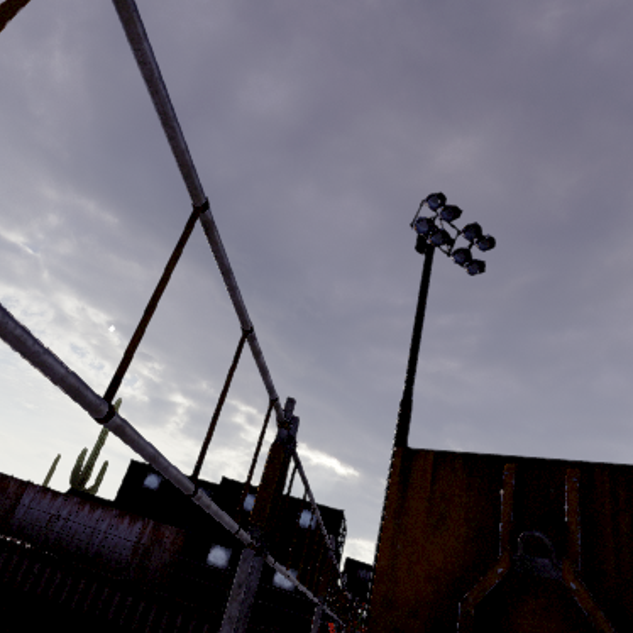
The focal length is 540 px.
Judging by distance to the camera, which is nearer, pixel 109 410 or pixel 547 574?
pixel 109 410

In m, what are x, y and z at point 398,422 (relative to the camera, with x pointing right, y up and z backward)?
(1.98, -2.45, -14.03)

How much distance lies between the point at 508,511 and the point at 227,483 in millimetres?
25912

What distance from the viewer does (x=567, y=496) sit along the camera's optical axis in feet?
10.2

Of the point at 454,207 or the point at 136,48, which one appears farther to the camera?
the point at 454,207

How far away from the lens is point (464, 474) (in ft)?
11.5

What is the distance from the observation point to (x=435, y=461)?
3.65 m

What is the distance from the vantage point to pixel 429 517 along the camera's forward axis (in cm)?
350

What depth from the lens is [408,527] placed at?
354 centimetres

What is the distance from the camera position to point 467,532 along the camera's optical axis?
334cm

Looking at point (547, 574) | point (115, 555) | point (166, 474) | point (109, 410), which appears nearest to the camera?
point (109, 410)

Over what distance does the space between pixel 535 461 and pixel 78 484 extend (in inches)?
1540

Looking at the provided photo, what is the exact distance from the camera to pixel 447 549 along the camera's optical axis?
336cm

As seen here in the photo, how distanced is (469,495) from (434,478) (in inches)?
9.6

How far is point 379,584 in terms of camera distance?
3.48m

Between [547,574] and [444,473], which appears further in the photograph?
[444,473]

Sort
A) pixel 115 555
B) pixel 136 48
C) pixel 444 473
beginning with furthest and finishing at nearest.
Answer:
pixel 115 555 > pixel 444 473 > pixel 136 48

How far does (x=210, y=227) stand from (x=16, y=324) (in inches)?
24.9

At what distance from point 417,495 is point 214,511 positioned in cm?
213

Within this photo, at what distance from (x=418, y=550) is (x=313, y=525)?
2444 cm

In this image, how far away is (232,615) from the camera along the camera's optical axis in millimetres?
2267

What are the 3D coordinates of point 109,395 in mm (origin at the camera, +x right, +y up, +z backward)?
(-384, -136, -1007)

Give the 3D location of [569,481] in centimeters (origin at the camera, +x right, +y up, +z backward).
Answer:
(133, -84, -313)
